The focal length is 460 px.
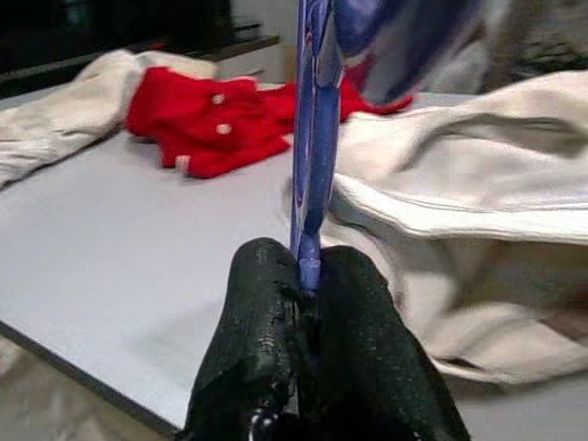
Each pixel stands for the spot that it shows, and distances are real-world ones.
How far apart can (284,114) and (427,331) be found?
0.38 metres

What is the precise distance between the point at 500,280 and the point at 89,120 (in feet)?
1.82

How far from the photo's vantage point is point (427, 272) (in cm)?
23.5

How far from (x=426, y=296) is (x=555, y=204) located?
7.1 centimetres

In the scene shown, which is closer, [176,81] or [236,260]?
[236,260]

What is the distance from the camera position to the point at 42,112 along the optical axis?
2.055ft

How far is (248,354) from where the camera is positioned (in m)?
0.06

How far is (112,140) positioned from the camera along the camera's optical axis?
61.9 cm

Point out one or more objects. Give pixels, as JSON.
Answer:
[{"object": "blue hanger", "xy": [311, 125]}]

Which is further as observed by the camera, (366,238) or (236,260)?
(366,238)

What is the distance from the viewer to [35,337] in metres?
0.28

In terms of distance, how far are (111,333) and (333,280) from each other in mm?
248

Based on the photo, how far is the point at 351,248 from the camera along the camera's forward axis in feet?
0.28

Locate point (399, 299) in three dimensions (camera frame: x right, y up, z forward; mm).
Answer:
(53, -40, 234)

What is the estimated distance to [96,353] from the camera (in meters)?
0.27

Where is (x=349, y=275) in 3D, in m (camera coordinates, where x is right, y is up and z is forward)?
(0.009, -0.009, 0.077)

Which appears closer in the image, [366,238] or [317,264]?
[317,264]

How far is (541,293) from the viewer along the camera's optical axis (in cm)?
22.1
